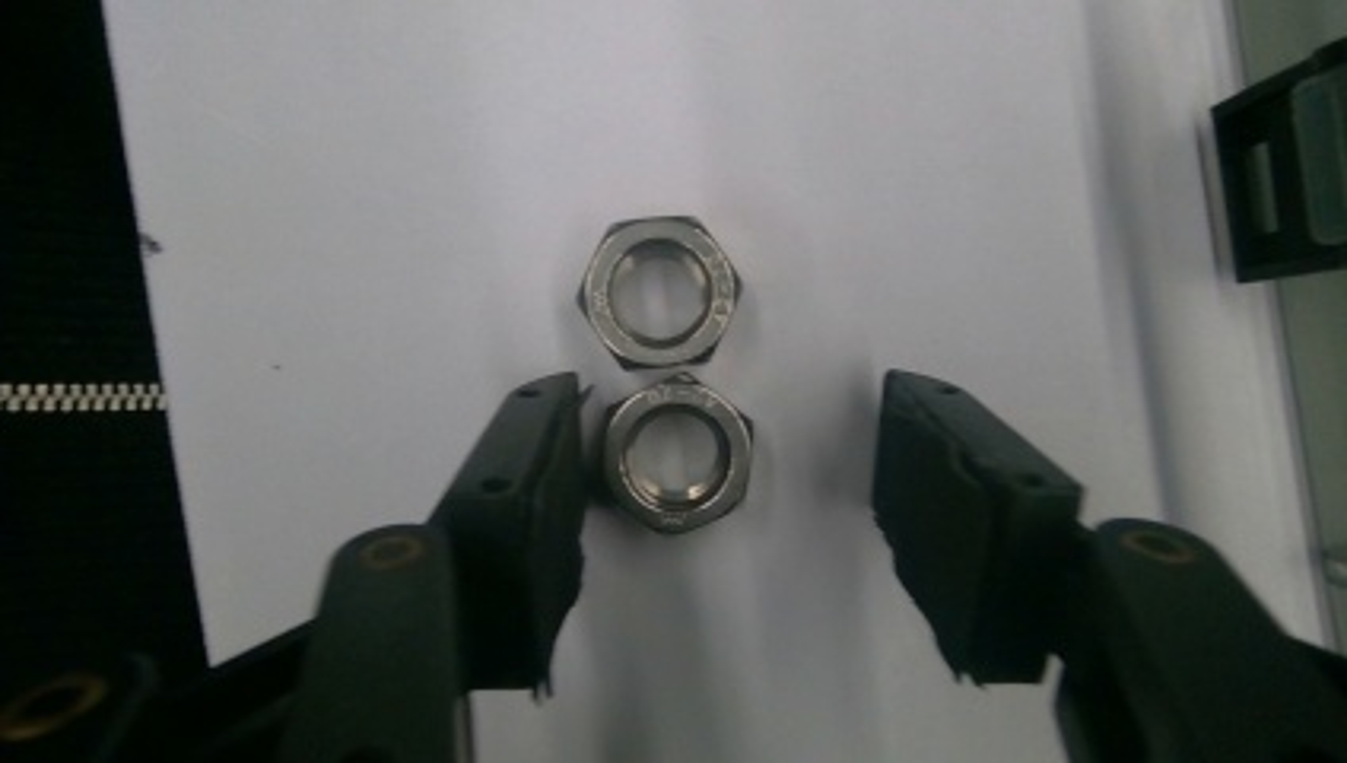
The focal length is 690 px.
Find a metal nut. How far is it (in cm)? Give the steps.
Location: (671, 510)
Endpoints: (610, 489), (746, 421)
Size in the image = √((746 − 610)² + (489 − 421)²) = 152 px
Real size ≈ 2.2 cm
Distance = focal length × real size / size in the image = 690 × 2.2 / 152 = 10.0 cm
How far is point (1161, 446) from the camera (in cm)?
10.9
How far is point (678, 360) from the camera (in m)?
0.10
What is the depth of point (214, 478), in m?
0.11
